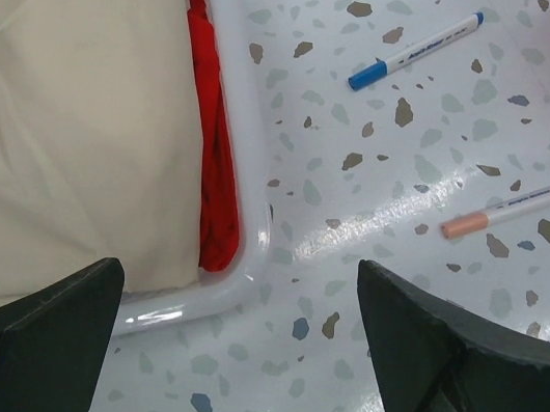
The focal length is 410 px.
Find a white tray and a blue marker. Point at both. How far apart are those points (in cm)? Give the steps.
White tray: at (220, 292), depth ≈ 20.4 cm
Blue marker: at (418, 50), depth ≈ 32.8 cm
Offset in the image plane ≈ 22.5 cm
Depth offset = 32.8 − 20.4 = 12.4 cm
Total distance = √(offset in the image plane² + depth offset²) = √(22.5² + 12.4²) = 25.7 cm
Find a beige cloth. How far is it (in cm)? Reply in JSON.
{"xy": [61, 125], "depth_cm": 19.3}
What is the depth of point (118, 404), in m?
0.294
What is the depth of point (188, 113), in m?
0.218
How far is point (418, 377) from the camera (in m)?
0.092
